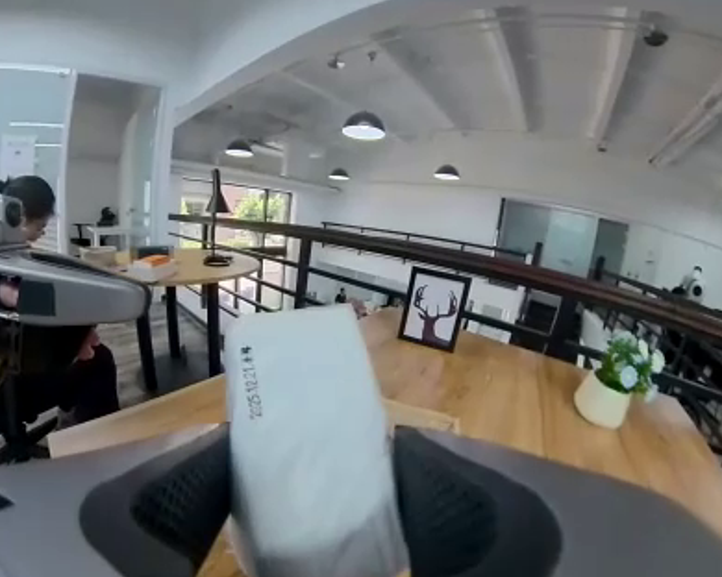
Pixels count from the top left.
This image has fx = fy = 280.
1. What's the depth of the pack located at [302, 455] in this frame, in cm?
Approximately 7.6 cm
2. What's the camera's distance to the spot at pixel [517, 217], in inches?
Approximately 218.9 in
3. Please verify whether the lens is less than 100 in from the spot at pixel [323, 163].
No
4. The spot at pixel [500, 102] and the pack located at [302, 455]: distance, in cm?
Approximately 582.5 cm
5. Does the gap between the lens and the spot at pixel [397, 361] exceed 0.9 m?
No
